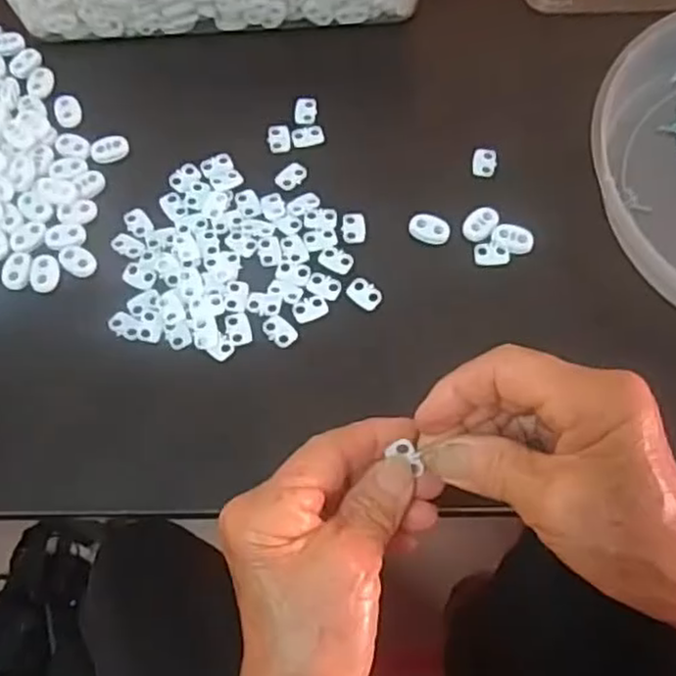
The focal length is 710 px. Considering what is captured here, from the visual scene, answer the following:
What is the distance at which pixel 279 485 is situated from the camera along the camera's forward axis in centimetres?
25.5

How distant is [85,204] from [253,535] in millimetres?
244

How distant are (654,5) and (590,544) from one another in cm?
40.1

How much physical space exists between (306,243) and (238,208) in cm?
4.6

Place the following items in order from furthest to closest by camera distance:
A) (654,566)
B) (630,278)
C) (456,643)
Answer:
(456,643) > (630,278) > (654,566)

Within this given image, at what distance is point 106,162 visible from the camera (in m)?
0.424

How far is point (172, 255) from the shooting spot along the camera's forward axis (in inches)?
15.58

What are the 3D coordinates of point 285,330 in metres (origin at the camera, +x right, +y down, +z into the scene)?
(-0.029, -0.003, 0.379)

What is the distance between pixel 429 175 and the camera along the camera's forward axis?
0.426 meters

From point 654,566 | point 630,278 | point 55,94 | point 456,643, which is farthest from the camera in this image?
point 456,643

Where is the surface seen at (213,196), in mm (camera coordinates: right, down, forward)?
(-73, -81, 414)

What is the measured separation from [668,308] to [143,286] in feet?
0.915

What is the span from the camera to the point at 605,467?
9.50 inches

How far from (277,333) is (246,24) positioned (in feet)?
0.728

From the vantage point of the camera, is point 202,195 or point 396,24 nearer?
point 202,195

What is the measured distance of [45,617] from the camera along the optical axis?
0.968 meters

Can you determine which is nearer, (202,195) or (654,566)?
(654,566)

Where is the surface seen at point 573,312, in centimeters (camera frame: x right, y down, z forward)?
(12.6, -1.3, 39.1)

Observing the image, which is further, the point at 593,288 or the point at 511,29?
the point at 511,29

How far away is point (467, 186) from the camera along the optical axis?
42.2cm

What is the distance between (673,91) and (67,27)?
1.250 feet

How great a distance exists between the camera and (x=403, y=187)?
0.421 metres

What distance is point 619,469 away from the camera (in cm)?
24.0
